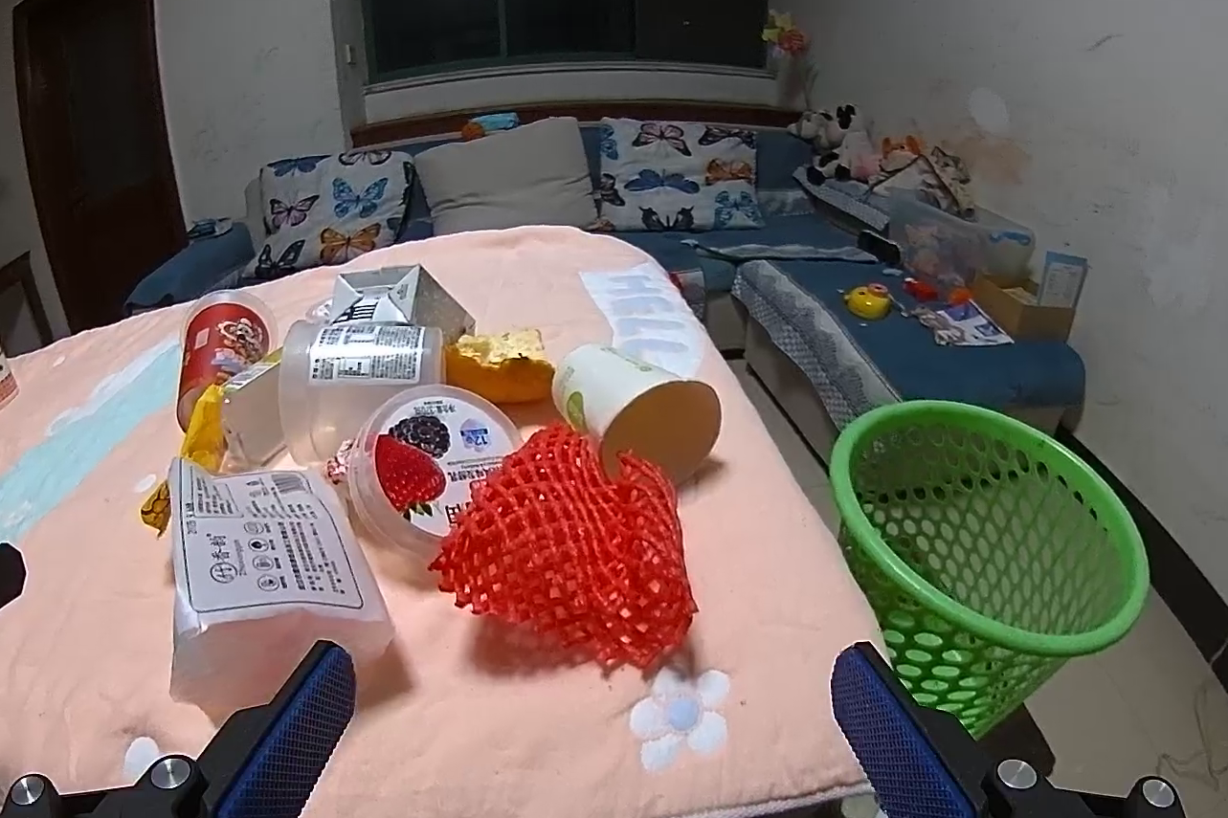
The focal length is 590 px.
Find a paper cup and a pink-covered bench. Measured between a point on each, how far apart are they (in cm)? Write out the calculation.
Paper cup: pixel (641, 411), depth ~ 28.6 cm
Pink-covered bench: pixel (491, 783), depth ~ 19.3 cm
Difference in the image plane ~ 15.6 cm
Depth difference = 28.6 - 19.3 = 9.3 cm
Straight-line distance = sqrt(difference in the image plane**2 + depth difference**2) = sqrt(15.6**2 + 9.3**2) = 18.2 cm
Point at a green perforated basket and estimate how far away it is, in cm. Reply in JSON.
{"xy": [984, 553], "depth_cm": 47.5}
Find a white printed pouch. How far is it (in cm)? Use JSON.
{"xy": [266, 570], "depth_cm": 18.8}
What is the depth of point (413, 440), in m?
0.268
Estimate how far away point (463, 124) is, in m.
2.066
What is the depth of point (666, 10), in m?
2.283
